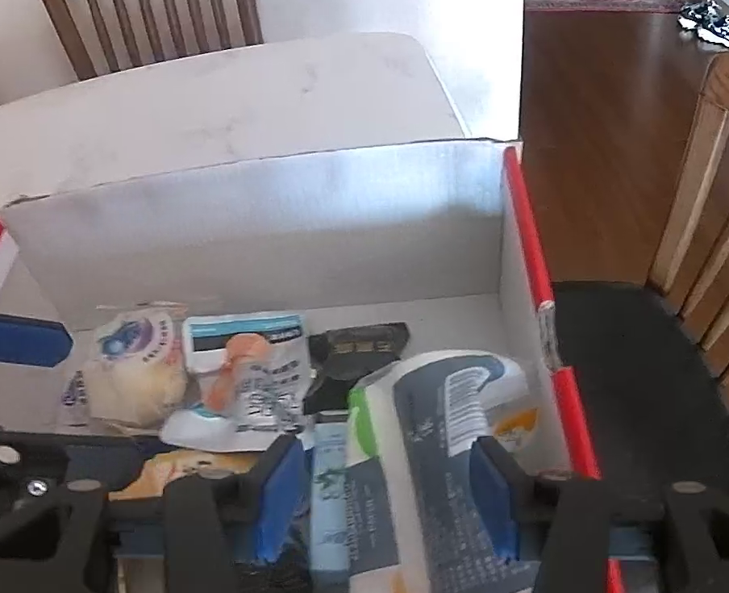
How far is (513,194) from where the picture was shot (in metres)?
0.244

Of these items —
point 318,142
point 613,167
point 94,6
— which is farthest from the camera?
point 613,167

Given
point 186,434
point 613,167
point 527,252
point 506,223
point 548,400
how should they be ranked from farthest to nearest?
point 613,167, point 506,223, point 186,434, point 527,252, point 548,400

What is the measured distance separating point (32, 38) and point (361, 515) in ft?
4.418

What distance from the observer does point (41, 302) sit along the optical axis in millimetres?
324

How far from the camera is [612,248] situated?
4.367ft

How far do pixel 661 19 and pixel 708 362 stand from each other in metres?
2.028

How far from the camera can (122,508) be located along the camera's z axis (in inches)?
3.23

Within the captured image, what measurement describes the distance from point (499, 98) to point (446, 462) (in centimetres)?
132.6

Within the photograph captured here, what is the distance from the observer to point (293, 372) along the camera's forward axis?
0.296m

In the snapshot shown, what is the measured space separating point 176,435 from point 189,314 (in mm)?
113

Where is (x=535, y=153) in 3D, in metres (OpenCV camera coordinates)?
(0.464, -0.392, 1.568)

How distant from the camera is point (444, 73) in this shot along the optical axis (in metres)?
1.310

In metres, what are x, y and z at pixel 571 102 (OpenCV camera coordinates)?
(0.633, -0.603, 1.712)

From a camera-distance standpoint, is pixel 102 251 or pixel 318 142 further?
pixel 318 142

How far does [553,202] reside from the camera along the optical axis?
1.444m

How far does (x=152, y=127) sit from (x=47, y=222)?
244mm

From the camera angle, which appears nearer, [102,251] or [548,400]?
[548,400]

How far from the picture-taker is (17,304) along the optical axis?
11.69 inches

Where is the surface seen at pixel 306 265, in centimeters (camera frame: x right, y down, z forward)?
(-3.1, -1.7, 32.2)

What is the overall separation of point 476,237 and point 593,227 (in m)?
1.189

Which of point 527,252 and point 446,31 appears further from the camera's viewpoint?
point 446,31

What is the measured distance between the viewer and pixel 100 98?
0.561m
